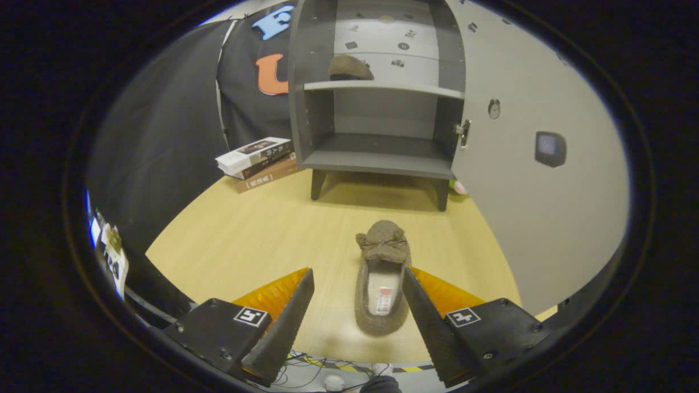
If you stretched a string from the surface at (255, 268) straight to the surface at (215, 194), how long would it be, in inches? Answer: Estimated: 17.4 in.
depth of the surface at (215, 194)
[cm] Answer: 54.0 cm from the camera.
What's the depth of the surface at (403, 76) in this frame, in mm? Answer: The camera is 453 mm from the surface at (403, 76).
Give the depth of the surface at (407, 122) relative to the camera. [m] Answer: That's 0.555 m.
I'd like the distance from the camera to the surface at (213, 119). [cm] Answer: 71.9 cm from the camera.
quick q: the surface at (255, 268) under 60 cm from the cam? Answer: Yep.
